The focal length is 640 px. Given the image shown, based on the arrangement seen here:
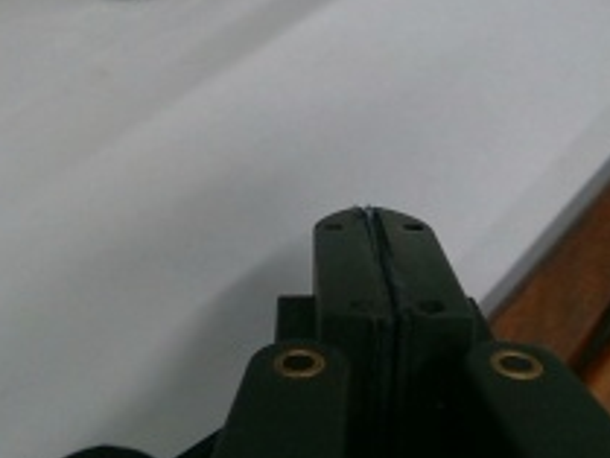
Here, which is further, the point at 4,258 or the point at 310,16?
the point at 310,16

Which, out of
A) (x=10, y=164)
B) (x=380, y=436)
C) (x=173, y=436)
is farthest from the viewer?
(x=10, y=164)

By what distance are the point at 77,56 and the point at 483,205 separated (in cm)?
9.6

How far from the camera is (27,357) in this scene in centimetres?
11.5

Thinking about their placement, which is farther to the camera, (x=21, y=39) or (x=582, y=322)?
(x=21, y=39)

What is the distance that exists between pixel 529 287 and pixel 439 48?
0.202 feet

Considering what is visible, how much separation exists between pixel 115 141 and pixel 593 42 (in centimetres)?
11.2

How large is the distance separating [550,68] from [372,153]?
0.05 meters

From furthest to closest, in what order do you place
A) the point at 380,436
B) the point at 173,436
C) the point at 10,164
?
the point at 10,164
the point at 173,436
the point at 380,436

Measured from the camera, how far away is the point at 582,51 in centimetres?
14.7

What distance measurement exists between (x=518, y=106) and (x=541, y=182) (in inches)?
0.77

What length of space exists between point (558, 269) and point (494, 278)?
12 mm

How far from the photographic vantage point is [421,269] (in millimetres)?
85

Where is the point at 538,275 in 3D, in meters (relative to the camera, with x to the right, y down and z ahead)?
(0.044, 0.009, 0.119)

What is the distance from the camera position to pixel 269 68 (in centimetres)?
14.4

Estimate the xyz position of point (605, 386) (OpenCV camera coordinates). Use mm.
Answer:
(52, 27, 108)

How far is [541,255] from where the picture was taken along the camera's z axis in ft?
0.41

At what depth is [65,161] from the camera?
5.24 inches

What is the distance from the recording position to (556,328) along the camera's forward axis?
10.3 centimetres

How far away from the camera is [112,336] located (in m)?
0.12

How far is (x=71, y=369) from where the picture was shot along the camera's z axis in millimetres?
114

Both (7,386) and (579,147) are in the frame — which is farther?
(579,147)

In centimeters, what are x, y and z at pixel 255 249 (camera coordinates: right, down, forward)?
(-1.0, 0.4, 12.4)
